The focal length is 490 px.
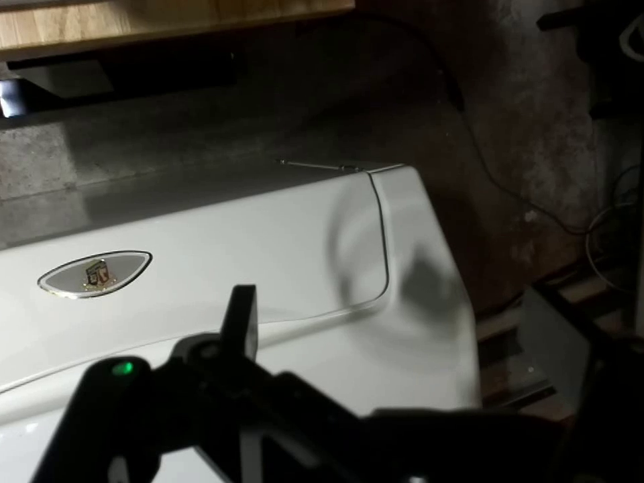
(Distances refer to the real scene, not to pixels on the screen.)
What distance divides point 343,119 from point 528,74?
25.47 inches

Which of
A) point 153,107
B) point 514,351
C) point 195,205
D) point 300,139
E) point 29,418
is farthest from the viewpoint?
point 514,351

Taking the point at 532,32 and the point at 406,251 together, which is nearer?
the point at 406,251

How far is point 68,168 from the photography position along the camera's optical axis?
1.188 meters

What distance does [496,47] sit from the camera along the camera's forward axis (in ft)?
5.055

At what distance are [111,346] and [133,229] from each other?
0.105 metres

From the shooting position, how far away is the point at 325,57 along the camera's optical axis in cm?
136.0

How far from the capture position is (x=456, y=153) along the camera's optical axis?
1.568 meters

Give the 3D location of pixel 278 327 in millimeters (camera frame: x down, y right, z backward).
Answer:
(79, -41, -453)

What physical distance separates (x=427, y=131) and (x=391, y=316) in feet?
3.722

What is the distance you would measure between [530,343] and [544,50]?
1701 millimetres

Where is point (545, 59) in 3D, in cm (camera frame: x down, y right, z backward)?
(-58.0, 70.8, -160.8)

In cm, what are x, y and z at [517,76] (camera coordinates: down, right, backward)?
(-51.9, 61.4, -158.8)

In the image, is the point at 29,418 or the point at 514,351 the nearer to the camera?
the point at 29,418

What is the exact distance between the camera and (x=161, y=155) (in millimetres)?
1258

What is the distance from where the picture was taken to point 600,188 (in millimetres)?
1795

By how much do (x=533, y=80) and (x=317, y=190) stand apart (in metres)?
1.380

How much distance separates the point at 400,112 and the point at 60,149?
933 millimetres

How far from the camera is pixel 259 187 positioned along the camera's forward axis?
0.528m

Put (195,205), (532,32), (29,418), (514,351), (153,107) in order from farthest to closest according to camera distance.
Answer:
1. (514,351)
2. (532,32)
3. (153,107)
4. (195,205)
5. (29,418)

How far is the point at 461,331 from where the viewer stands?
0.507m

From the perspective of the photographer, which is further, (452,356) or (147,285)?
(452,356)

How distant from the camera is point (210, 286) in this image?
1.457 ft
